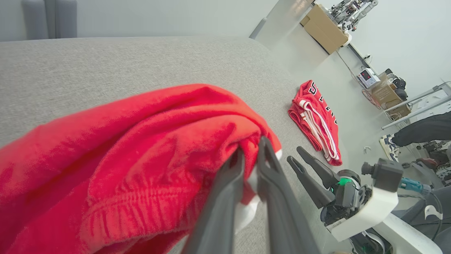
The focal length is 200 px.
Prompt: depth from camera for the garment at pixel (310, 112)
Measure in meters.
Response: 0.45 m or so.

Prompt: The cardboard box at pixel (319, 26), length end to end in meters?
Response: Roughly 0.58 m at its longest.

